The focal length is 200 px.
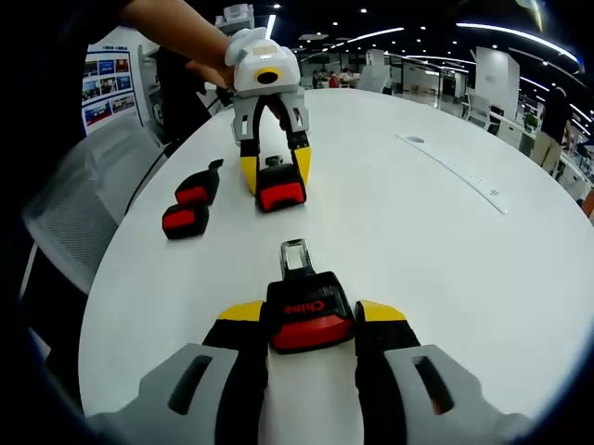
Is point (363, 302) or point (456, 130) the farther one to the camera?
point (456, 130)

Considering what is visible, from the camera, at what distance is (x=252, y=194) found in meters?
0.25

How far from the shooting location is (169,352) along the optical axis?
0.10m

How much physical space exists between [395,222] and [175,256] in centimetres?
23.1

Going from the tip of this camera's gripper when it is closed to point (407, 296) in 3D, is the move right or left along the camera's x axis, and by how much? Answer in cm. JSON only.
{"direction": "right", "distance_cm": 7.3}

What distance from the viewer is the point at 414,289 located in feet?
0.41

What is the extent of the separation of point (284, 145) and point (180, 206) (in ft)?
0.83

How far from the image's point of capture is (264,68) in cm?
16.1

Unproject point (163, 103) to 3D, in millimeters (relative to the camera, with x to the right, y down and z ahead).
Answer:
(-955, -780, 911)

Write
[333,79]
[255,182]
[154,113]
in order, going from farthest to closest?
[333,79], [154,113], [255,182]

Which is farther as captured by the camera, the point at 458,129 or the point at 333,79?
the point at 333,79

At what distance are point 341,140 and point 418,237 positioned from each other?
275mm

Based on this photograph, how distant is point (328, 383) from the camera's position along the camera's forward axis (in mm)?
85

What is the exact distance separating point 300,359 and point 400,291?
0.282ft

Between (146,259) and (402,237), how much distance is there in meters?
0.28

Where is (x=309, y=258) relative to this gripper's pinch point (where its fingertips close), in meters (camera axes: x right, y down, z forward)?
(0.001, -0.029, 0.029)

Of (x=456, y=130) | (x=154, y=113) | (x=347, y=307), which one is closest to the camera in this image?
(x=347, y=307)

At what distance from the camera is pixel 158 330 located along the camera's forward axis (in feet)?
0.36

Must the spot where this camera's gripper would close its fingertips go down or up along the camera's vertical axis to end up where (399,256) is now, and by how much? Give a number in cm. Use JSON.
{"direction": "up", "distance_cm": 2.8}

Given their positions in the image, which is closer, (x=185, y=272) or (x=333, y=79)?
(x=185, y=272)

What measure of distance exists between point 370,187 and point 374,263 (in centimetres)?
11.5

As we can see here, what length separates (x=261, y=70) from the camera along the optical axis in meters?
0.16

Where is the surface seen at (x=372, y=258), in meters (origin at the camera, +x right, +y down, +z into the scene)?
(0.057, 0.034, 0.154)

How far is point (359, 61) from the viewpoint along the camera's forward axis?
476.2 centimetres

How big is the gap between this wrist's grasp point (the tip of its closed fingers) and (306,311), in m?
0.03

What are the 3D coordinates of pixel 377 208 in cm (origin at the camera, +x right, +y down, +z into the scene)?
(8.0, -1.0, 20.2)

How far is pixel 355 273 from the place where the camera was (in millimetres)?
145
